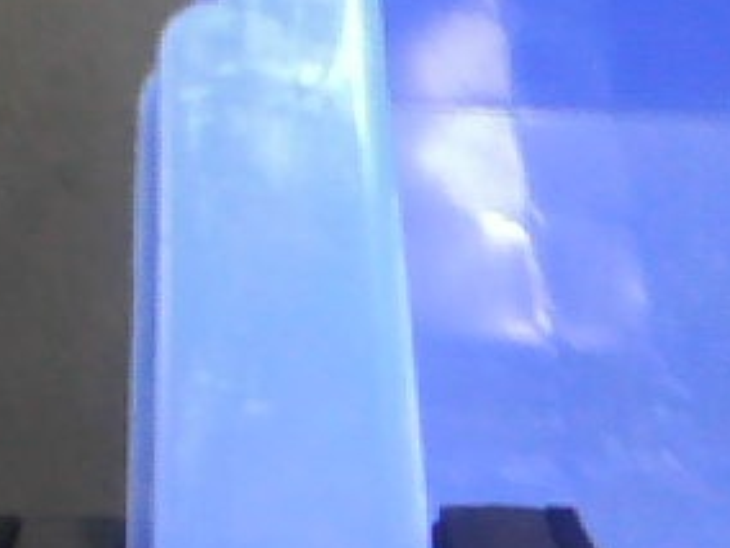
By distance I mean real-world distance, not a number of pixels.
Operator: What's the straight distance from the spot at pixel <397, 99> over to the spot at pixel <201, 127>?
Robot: Approx. 9.0 inches
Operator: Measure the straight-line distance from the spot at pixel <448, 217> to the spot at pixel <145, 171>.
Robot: Approx. 8.3 inches
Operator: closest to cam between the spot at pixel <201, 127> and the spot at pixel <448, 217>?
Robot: The spot at pixel <201, 127>
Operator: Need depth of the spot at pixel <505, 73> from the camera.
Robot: Approx. 12.5 inches
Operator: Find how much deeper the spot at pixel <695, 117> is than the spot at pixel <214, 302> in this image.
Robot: Approx. 9.0 inches
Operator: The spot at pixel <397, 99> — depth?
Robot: Approx. 13.1 inches
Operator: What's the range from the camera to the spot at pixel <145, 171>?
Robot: Approx. 4.3 inches
